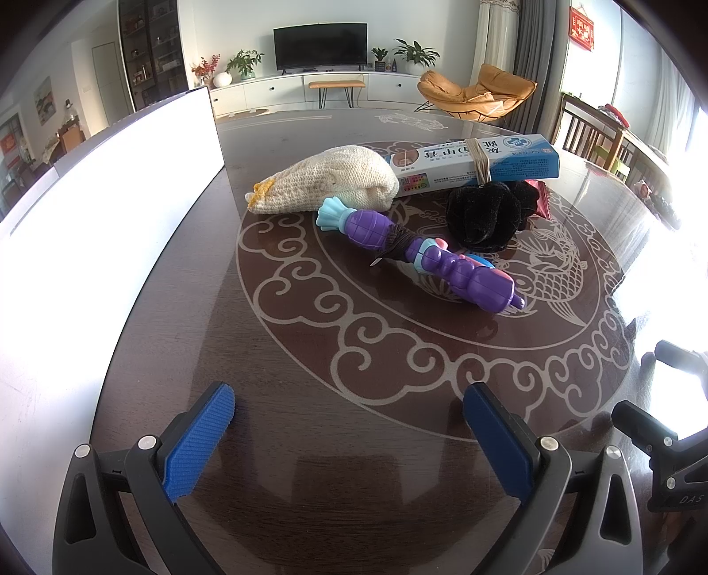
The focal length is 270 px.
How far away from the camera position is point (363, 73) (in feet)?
5.908

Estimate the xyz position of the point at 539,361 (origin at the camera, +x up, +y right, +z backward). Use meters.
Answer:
(-0.030, 0.104, -0.118)

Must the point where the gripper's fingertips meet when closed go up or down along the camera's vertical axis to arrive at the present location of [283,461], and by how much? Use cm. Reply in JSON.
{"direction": "down", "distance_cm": 2.9}

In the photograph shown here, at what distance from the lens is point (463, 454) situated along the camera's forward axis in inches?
3.78

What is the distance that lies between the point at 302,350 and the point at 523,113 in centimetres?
286.0

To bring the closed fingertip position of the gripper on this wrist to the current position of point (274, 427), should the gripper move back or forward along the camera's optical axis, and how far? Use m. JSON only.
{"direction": "back", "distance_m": 0.025}

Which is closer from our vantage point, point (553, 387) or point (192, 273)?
point (553, 387)

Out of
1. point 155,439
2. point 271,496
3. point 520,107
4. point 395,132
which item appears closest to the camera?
point 155,439

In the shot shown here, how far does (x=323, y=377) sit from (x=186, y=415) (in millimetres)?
62

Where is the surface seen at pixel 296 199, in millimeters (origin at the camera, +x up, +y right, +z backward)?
(73, -35, -174)

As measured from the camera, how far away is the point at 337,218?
0.156m

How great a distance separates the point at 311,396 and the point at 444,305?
84 millimetres

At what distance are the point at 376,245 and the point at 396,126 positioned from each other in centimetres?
30.1

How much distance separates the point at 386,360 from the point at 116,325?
0.170 m

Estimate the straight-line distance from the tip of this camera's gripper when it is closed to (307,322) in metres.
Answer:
0.033

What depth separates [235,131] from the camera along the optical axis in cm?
36.1

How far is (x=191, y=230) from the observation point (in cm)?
19.2

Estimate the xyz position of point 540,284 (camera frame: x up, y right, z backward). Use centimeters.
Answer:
(1.5, 13.1, -14.9)

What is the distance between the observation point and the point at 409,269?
0.157 m

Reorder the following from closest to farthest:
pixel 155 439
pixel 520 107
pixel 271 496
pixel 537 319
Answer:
1. pixel 155 439
2. pixel 271 496
3. pixel 537 319
4. pixel 520 107

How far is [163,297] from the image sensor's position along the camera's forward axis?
0.151 metres

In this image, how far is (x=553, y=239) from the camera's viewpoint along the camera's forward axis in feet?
0.584

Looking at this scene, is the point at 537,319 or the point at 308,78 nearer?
the point at 537,319

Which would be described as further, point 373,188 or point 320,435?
point 373,188

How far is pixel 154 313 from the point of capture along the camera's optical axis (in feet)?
0.469

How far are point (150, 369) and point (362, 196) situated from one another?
0.543ft

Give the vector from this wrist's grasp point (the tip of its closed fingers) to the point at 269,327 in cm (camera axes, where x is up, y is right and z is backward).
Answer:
(2.4, -3.9, -0.5)
